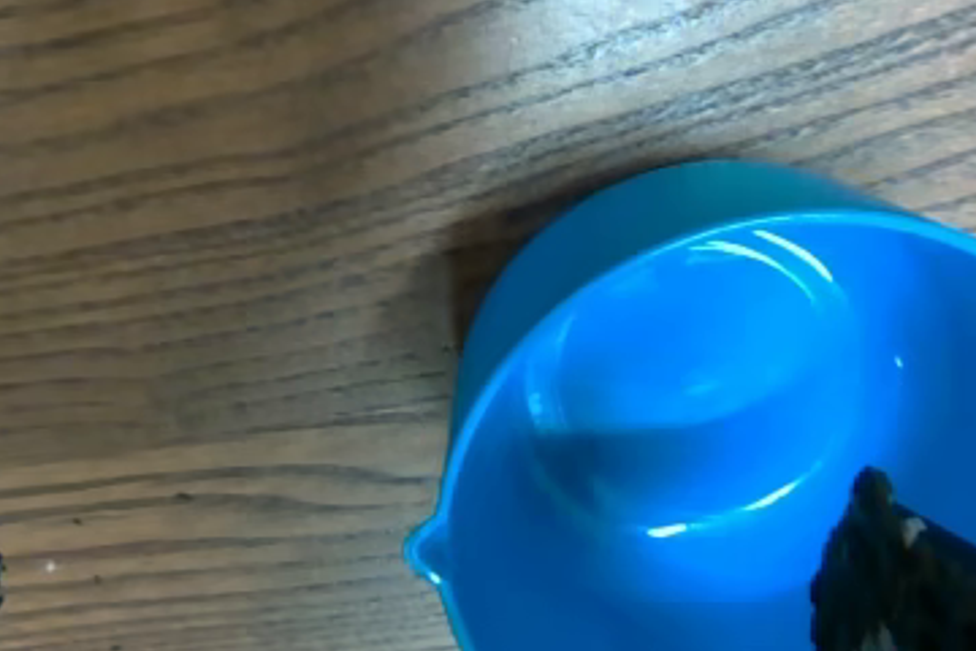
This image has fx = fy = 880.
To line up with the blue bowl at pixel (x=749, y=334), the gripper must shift right.
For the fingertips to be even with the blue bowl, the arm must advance 2.2 inches.
